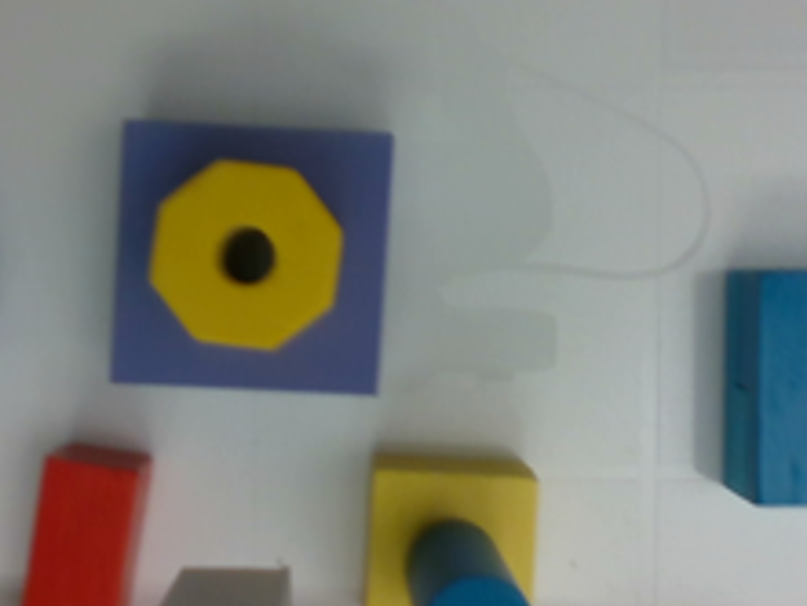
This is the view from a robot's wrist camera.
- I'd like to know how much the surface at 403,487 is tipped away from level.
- 5°
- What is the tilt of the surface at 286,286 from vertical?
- 87°
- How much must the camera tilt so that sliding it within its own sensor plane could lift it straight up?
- 86°
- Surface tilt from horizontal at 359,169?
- 2°
